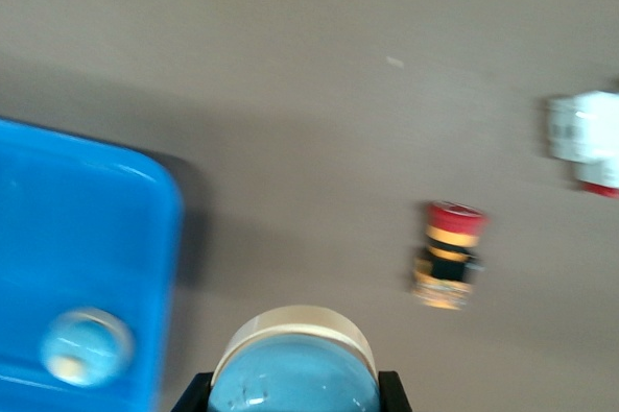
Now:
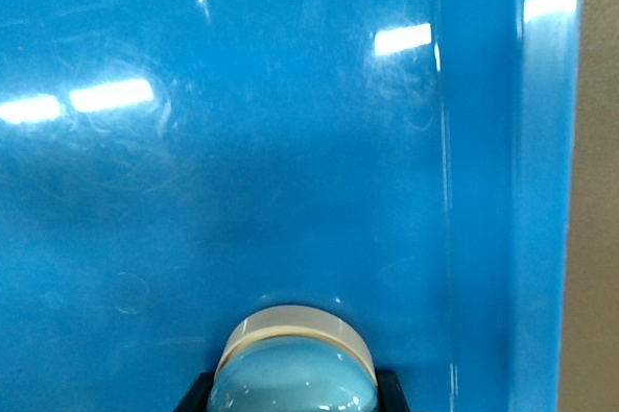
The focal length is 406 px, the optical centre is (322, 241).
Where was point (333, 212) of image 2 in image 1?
[105, 272]
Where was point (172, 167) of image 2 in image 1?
[48, 235]
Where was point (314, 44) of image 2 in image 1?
[111, 215]
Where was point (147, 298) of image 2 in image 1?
[22, 279]
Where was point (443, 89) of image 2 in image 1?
[152, 245]
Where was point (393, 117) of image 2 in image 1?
[133, 248]
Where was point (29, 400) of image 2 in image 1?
out of view
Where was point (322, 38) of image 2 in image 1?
[114, 214]
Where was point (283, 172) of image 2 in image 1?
[90, 252]
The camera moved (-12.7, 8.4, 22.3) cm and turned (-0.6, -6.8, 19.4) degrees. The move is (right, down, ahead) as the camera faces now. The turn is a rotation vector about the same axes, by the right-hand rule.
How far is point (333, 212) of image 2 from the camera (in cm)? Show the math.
Same point in image 1: (105, 272)
Lens distortion: small
With the camera's turn undone = (105, 272) rotated by (0.6, 6.8, -19.4) degrees = (183, 325)
Parallax in x = 183 - 333 = -150 px
Pixels from centre = 183 - 322 = -139 px
Depth = (focal length * move right - pixels from centre * move ahead) / parallax = (406 * (-12.7) - (-139) * 22.3) / (-150) = (-5156.2 - (-3099.7)) / (-150) = -2056.5 / (-150) = 13.7 cm
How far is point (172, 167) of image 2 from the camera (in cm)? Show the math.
Same point in image 1: (48, 235)
Lens distortion: small
With the camera's turn undone = (48, 235) rotated by (0.6, 6.8, -19.4) degrees = (124, 309)
Parallax in y = 309 - 167 = 142 px
Pixels from centre = 309 - 241 = 68 px
Depth = (focal length * move down - pixels from centre * move ahead) / parallax = (406 * 8.4 - 68 * 22.3) / 142 = (3410.4 - 1516.4) / 142 = 1894 / 142 = 13.3 cm
